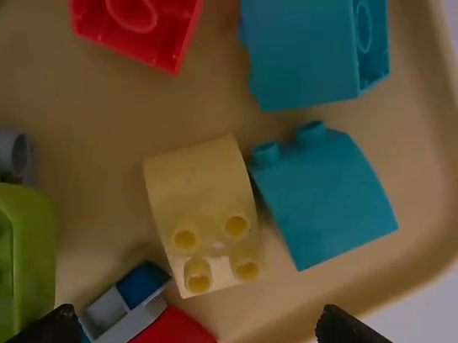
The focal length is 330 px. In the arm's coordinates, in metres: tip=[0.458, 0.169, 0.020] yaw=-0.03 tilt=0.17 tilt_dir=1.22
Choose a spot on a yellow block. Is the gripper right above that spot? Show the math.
Yellow block: pixel (205, 206)
Going straight down, the gripper lands at: (194, 292)
Offset right in the image ≈ 0.003 m
Offset up in the image ≈ 0.029 m
Image right, in the arm's axes = (cos(yaw), sin(yaw)) = (cos(-0.03), sin(-0.03)) = (1.000, -0.030)
Image up, in the arm's axes = (-sin(yaw), cos(yaw)) = (0.030, 1.000)
Move = offset right * image right + offset up * image up = 0.003 * (1.000, -0.030) + 0.029 * (0.030, 1.000) = (0.004, 0.029) m
New position = tip + move = (0.458, 0.169) + (0.004, 0.029) = (0.462, 0.198) m
Distance to move = sqrt(0.004^2 + 0.029^2) = 0.029 m
Lined up (within 0.02 m)? 0.029 >= 0.02, so no
